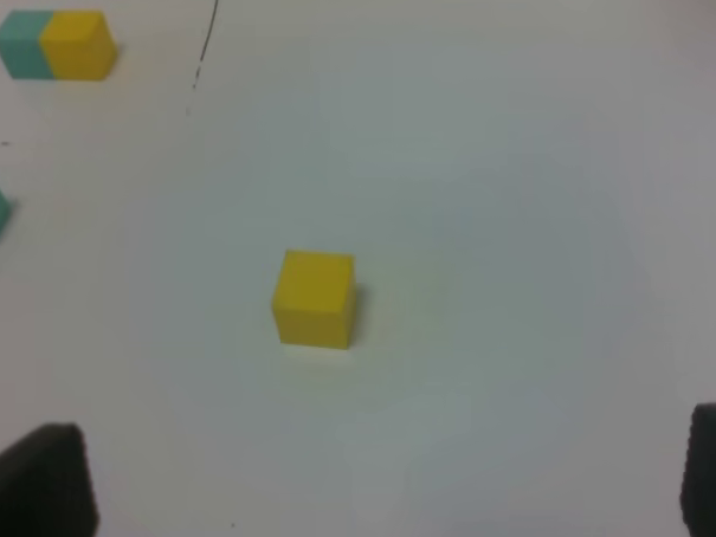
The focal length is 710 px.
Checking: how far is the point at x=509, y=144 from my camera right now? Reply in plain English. Seen from the camera, the point at x=509, y=144 lies at a depth of 47.4 centimetres.
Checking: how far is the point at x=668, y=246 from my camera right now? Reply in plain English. Seen from the camera, the point at x=668, y=246 lies at a depth of 41.2 centimetres.
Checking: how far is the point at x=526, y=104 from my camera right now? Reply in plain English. Seen from the camera, the point at x=526, y=104 lies at a depth of 49.9 centimetres.
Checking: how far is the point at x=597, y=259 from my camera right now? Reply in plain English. Seen from the camera, the point at x=597, y=259 lies at a depth of 41.0 centimetres.
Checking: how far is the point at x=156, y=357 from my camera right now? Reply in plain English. Seen from the camera, the point at x=156, y=357 lies at a depth of 38.9 centimetres.
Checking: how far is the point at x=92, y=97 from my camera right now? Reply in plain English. Seen from the camera, the point at x=92, y=97 lies at a depth of 53.6 centimetres.
